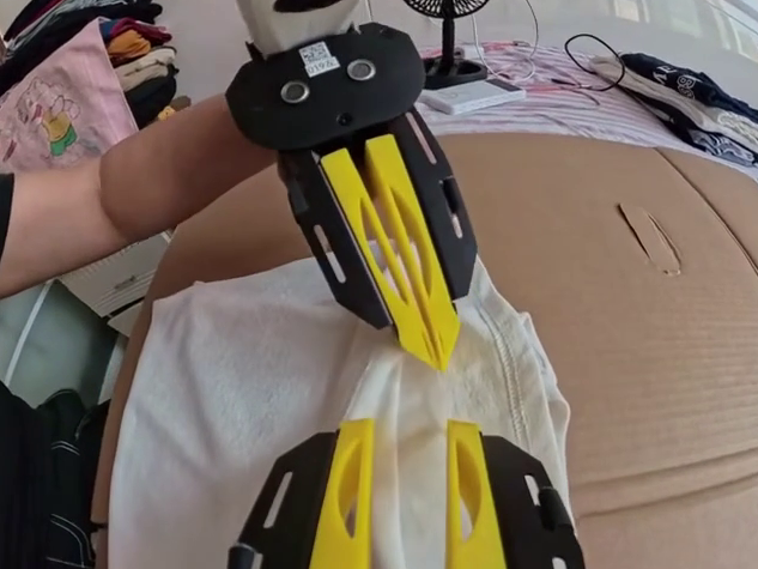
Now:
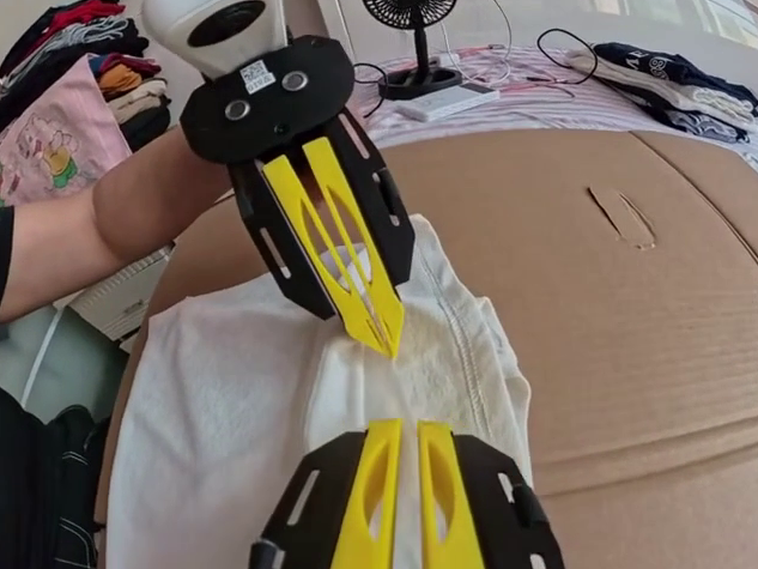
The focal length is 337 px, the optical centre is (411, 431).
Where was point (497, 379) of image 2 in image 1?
[540, 400]
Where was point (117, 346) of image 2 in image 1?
[106, 323]
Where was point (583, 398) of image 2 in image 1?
[614, 422]
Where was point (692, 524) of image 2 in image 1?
[703, 544]
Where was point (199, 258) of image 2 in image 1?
[208, 241]
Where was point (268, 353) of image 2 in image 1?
[294, 353]
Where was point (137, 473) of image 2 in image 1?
[142, 473]
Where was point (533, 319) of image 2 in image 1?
[568, 338]
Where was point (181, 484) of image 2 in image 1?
[195, 489]
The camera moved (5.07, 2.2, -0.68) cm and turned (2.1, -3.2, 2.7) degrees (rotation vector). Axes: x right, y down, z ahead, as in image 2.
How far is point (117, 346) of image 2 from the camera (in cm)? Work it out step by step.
Match in image 1: (106, 323)
Lens distortion: too large to triangulate
Estimated depth ≈ 142.2 cm
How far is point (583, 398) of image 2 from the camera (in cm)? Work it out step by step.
Match in image 1: (614, 422)
Lens distortion: too large to triangulate
Estimated depth ≈ 28.1 cm
